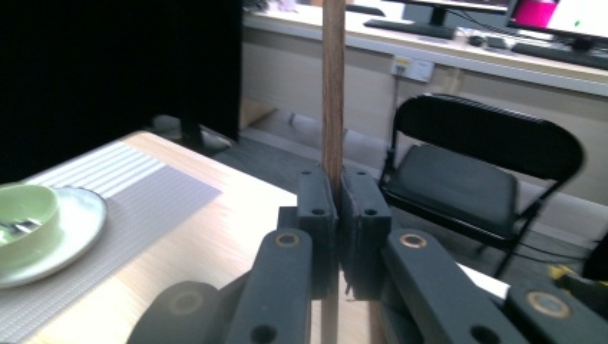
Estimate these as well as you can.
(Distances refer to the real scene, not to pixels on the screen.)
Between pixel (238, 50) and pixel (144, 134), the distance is 0.8 m.
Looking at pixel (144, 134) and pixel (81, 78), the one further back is pixel (81, 78).
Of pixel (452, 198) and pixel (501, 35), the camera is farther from pixel (501, 35).
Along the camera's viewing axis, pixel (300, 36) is 1.5 m out.
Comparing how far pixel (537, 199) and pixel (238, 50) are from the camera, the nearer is pixel (537, 199).
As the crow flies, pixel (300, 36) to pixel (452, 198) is 1.1 m.
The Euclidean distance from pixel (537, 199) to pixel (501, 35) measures 1.0 m.
